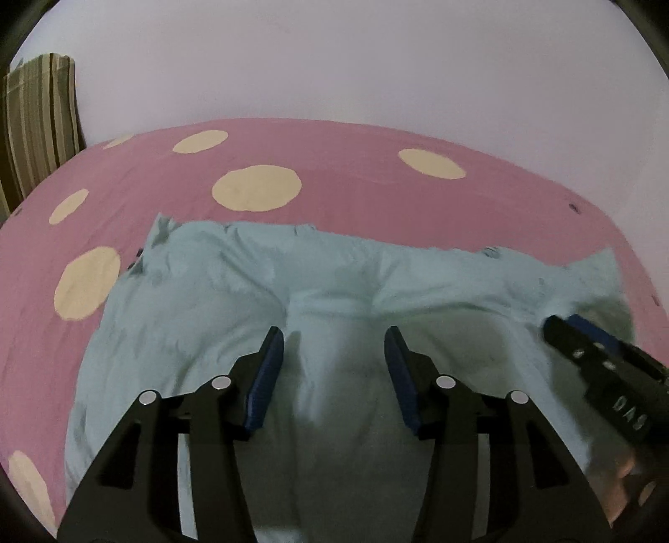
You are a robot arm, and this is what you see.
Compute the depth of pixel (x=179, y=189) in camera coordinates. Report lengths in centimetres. 26.8cm
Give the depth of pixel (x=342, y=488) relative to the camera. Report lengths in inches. 3.0in
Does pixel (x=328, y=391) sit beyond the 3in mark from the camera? Yes
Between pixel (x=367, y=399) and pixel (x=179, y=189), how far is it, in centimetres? 30.8cm
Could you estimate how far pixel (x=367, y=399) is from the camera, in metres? 0.104m
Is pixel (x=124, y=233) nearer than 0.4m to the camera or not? Yes
